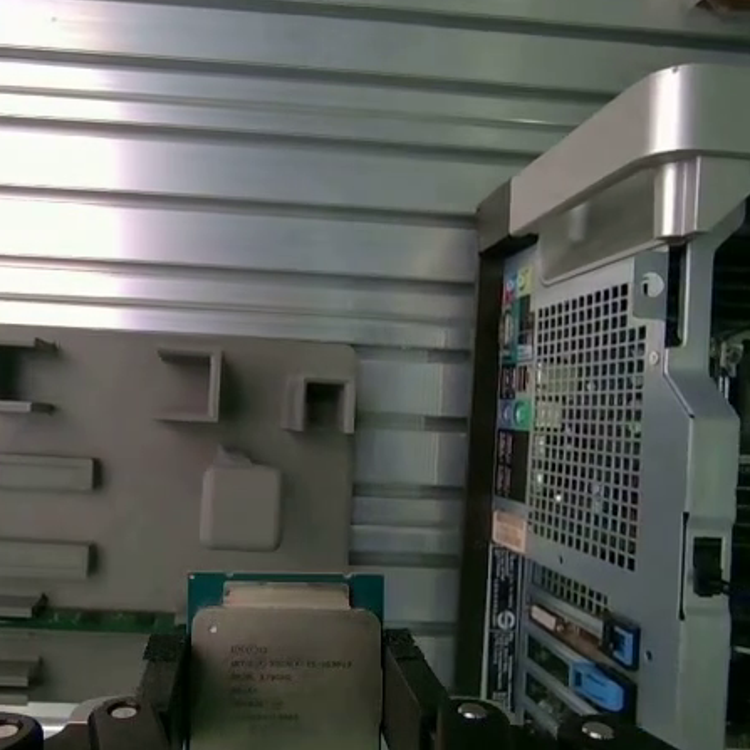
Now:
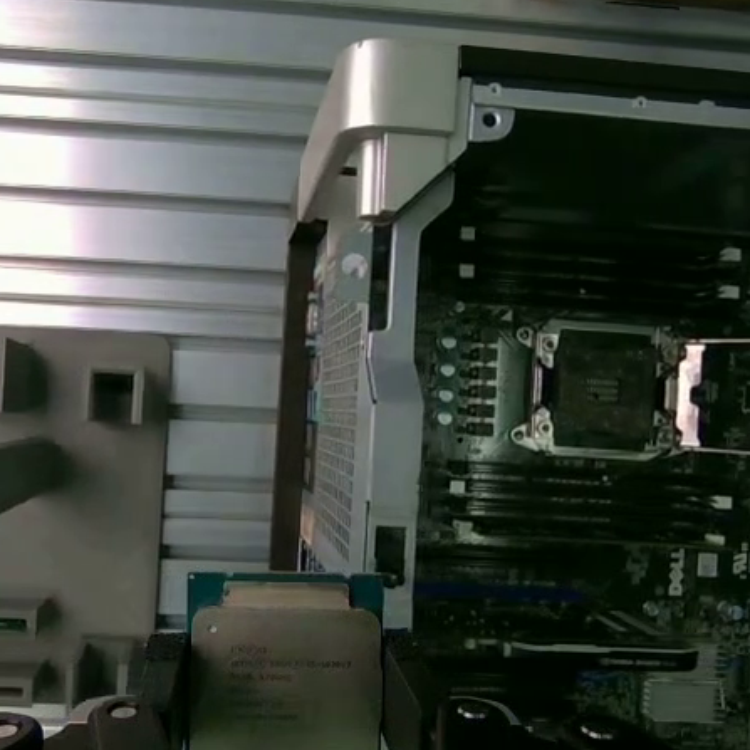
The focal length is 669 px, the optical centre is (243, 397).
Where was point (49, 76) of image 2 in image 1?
[234, 88]
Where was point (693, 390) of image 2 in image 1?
out of view
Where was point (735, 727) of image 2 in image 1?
out of view
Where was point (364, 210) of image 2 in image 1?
[666, 231]
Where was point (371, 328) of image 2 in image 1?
[667, 344]
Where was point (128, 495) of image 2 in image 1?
[319, 503]
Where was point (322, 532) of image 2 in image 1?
[559, 541]
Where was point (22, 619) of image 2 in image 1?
hidden
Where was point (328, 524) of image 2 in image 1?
[572, 533]
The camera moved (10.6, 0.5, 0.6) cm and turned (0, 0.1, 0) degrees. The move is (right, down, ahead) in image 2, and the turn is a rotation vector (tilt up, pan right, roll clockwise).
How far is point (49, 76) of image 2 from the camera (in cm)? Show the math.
Match in image 1: (234, 88)
Lens distortion: small
With the camera's turn undone = (234, 88) rotated by (0, -0.1, 0) degrees = (233, 88)
Parallax in x = 233 - 49 = 184 px
Pixels from centre = 233 - 243 = -10 px
Depth = (focal length * move right - pixels from centre * move ahead) / parallax = (669 * 10.6 - (-10) * 0.6) / 184 = (7091.4 - (-6)) / 184 = 7097.4 / 184 = 38.6 cm
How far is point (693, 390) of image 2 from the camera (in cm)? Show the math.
Match in image 1: out of view, so can't triangulate
Estimated depth: about 36.5 cm
